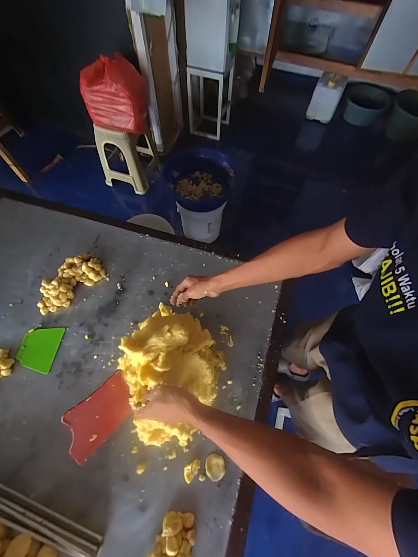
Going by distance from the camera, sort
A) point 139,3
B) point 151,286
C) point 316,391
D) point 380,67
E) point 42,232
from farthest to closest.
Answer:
point 380,67, point 139,3, point 42,232, point 151,286, point 316,391

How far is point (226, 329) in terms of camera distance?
71.8 centimetres

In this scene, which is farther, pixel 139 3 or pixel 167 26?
pixel 167 26

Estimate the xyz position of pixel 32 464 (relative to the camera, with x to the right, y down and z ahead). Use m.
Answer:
(-0.416, 0.437, 0.557)

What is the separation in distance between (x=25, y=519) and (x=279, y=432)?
1.901 ft

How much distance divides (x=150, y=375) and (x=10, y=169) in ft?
7.081

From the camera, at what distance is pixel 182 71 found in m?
2.088

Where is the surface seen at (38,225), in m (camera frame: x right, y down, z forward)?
(-0.626, -0.194, 0.870)

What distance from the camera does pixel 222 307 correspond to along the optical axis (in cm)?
74.8

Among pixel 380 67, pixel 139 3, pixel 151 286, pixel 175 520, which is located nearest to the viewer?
pixel 175 520

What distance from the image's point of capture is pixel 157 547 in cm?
49.9

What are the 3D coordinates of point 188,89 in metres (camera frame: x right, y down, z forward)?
(-0.194, -1.830, 2.294)

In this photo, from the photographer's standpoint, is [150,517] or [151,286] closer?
[150,517]

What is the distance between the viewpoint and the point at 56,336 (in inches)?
27.57

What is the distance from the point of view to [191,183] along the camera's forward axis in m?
1.462

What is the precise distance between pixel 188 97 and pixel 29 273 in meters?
2.326

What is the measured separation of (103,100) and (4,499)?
6.078 feet

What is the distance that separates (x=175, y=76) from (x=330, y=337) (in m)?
2.488

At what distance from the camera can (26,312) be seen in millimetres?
729

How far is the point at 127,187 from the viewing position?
6.364 ft

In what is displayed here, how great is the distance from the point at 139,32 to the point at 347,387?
230.0 centimetres

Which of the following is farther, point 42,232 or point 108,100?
point 108,100

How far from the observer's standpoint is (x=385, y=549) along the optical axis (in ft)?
0.675
